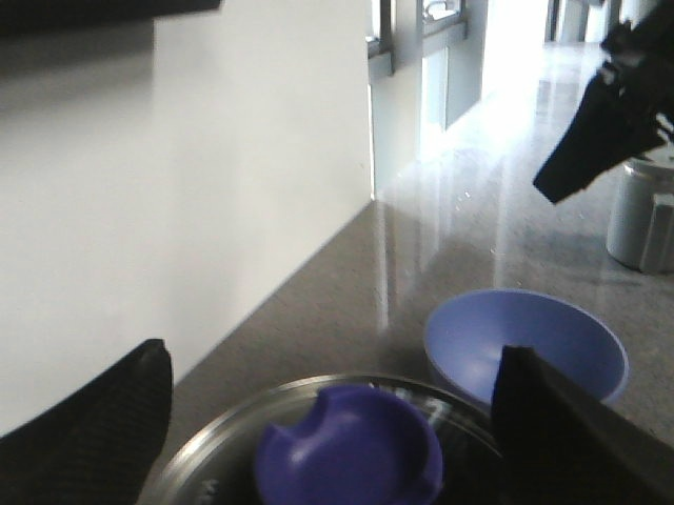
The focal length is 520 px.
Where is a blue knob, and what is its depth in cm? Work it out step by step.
Pixel: (351, 453)
Edges: (259, 443), (439, 443)
Apparent span = 439 − 259 = 180 px
Real span ≈ 6.1 cm
Depth = focal length × real span ÷ apparent span = 520 × 6.1 ÷ 180 = 17.6 cm
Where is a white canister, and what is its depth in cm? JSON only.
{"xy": [641, 210], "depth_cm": 58.2}
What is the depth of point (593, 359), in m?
0.427
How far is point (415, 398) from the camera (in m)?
0.249
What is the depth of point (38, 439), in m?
0.072
